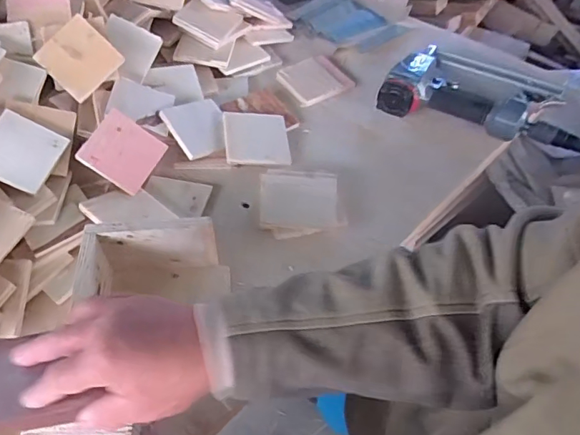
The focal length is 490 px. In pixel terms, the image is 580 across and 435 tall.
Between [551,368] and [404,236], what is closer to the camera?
[551,368]

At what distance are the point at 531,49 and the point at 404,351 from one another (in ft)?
4.47

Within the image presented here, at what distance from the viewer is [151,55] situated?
753mm

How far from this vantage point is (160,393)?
1.081ft

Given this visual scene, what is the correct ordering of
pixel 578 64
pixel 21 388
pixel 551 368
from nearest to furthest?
pixel 551 368 → pixel 21 388 → pixel 578 64

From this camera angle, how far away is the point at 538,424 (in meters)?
0.30

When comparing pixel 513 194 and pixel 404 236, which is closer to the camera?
pixel 404 236

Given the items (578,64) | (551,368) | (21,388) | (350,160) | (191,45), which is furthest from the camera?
(578,64)

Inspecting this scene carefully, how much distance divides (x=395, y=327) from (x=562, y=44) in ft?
5.01

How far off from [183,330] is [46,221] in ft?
1.11

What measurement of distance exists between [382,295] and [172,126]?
0.44m

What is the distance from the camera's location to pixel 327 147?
742 mm

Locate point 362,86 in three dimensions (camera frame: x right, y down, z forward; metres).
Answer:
(0.114, -0.215, 0.845)

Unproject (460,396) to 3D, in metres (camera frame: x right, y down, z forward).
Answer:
(0.125, 0.135, 0.385)

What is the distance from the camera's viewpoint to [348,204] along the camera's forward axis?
657 millimetres

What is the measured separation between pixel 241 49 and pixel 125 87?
9.45 inches

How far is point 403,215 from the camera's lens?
0.67 meters

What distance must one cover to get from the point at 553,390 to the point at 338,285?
0.14 m

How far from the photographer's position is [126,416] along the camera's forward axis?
34.1 cm

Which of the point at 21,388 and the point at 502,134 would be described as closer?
the point at 21,388

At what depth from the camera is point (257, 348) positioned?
0.34 meters

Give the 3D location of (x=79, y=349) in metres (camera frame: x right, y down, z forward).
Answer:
(-0.161, 0.100, 0.346)

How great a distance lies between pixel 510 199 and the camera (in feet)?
4.34
